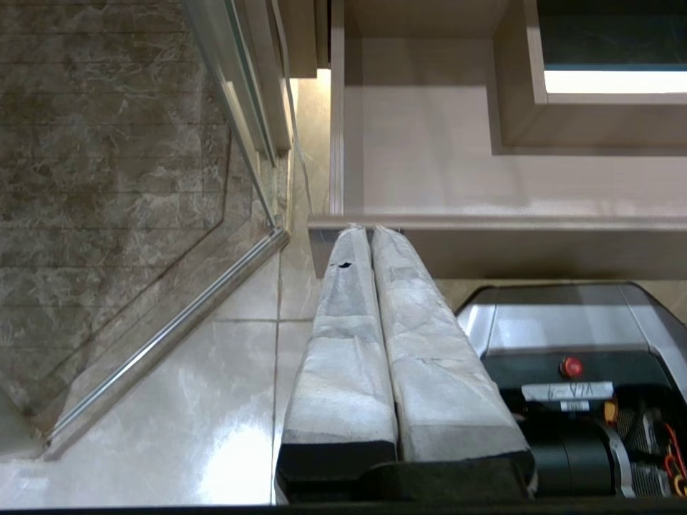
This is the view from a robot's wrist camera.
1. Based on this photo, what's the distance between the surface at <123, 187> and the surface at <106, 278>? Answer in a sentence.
The distance separating the surface at <123, 187> and the surface at <106, 278> is roughly 8 in.
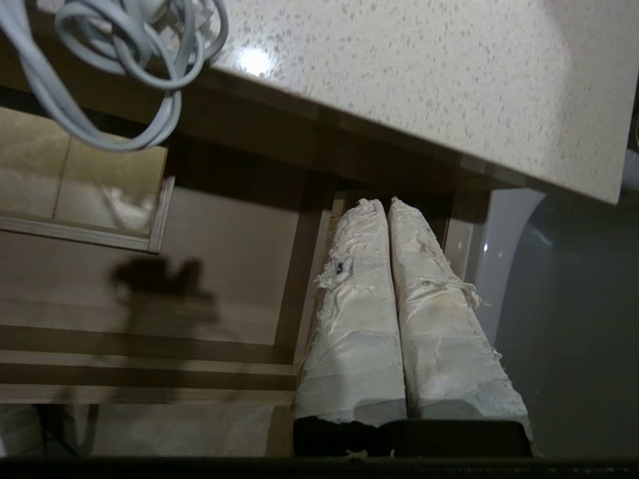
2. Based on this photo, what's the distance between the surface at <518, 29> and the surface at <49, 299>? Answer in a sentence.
The distance separating the surface at <518, 29> and the surface at <49, 299> is roughly 29 in.
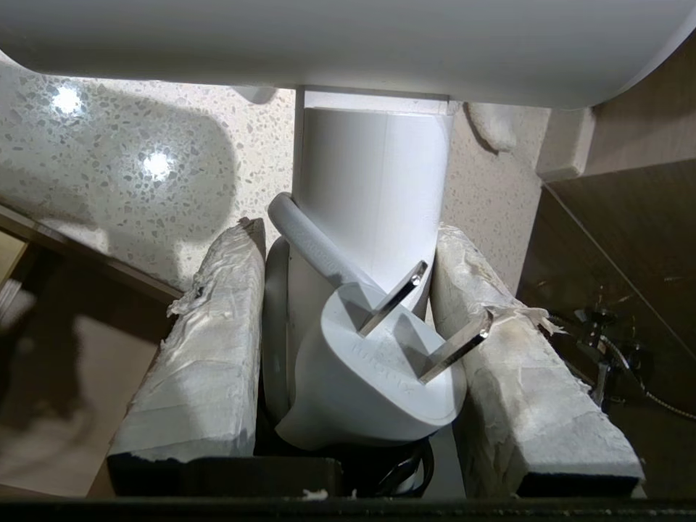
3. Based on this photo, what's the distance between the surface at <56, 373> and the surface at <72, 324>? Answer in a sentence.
The distance separating the surface at <56, 373> and the surface at <72, 324> is roughly 3 in.
